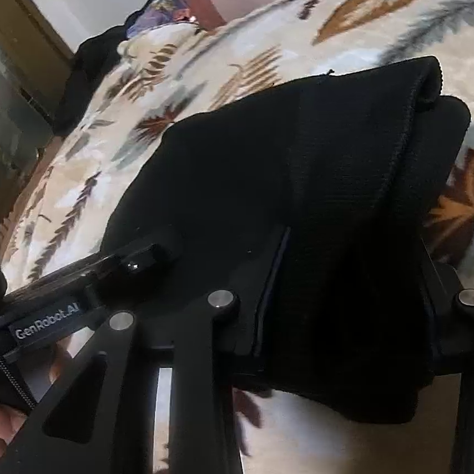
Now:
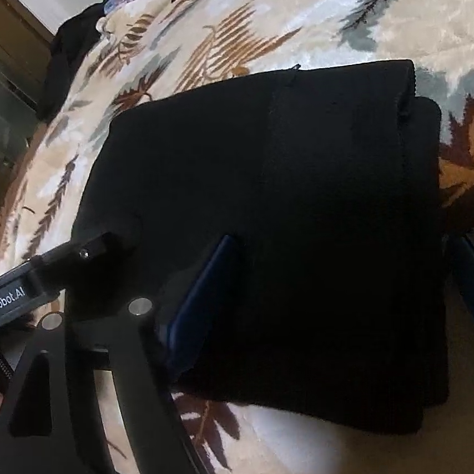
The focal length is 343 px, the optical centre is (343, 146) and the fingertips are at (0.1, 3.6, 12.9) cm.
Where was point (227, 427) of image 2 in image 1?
[250, 416]
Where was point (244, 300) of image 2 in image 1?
[282, 303]
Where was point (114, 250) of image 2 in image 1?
[161, 261]
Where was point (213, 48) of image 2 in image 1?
[241, 87]
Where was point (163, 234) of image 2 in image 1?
[208, 249]
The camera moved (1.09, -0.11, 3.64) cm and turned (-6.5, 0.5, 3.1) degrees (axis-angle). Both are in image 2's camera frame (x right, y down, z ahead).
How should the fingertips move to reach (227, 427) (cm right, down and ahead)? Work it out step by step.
In image 1: (250, 416)
Lens distortion: too large to triangulate
Depth ≈ 11.0 cm
Right of the camera ≈ -5.3 cm
Down from the camera ≈ 12.8 cm
Offset = (right, down, depth) - fingertips = (-5.3, 12.8, 11.0) - (0.1, 3.6, 12.9) = (-5.4, 9.2, -1.9) cm
Between the fingers? no
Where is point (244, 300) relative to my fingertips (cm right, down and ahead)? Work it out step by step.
In image 1: (282, 303)
Lens distortion: too large to triangulate
Depth ≈ 11.5 cm
Right of the camera ≈ -3.7 cm
Down from the camera ≈ 5.8 cm
Offset = (right, down, depth) - fingertips = (-3.7, 5.8, 11.5) - (0.1, 3.6, 12.9) = (-3.8, 2.2, -1.4) cm
Between the fingers? maybe
